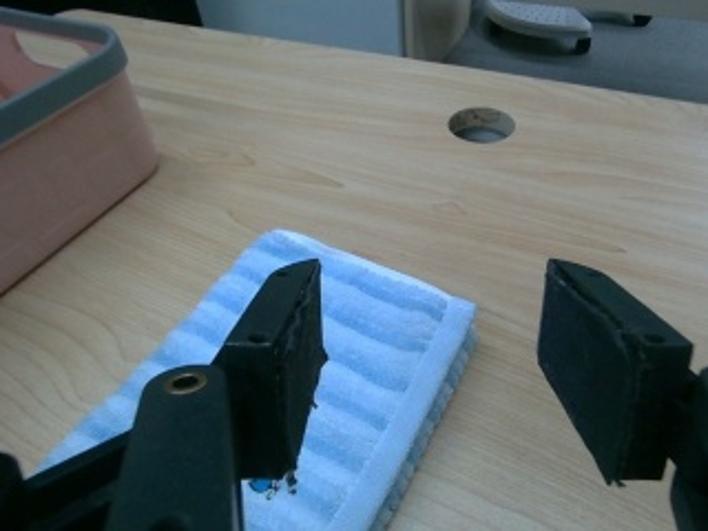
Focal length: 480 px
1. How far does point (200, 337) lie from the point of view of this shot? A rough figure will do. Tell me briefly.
Approximately 0.22 meters.
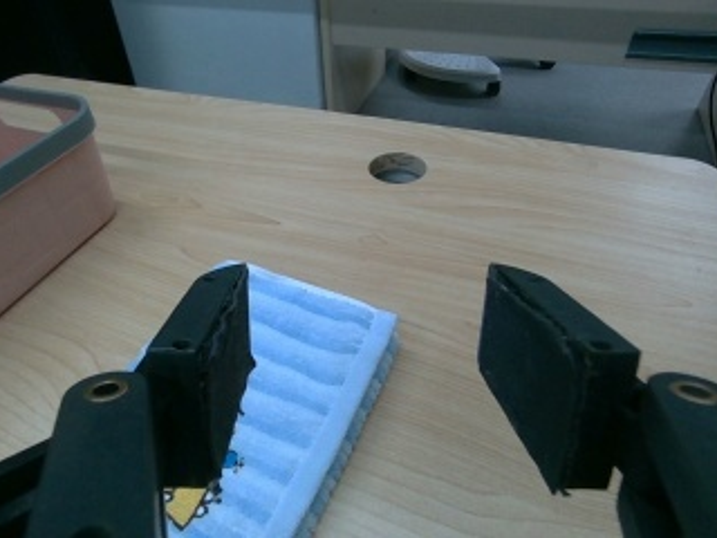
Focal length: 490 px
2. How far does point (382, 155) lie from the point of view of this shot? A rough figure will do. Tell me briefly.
Approximately 0.44 meters.
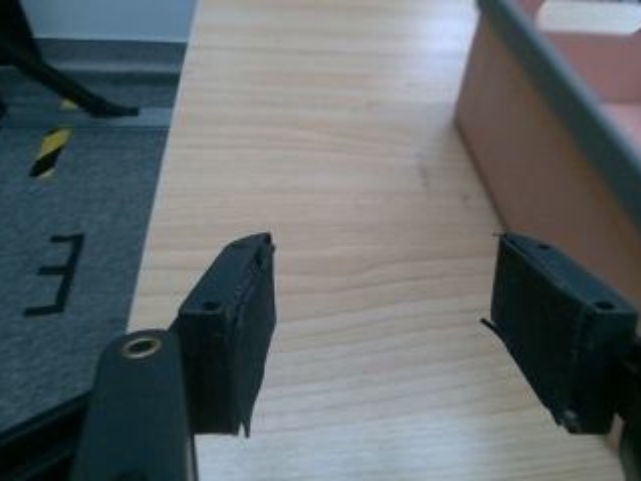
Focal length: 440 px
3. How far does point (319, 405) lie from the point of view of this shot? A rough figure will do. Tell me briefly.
Approximately 0.17 meters.
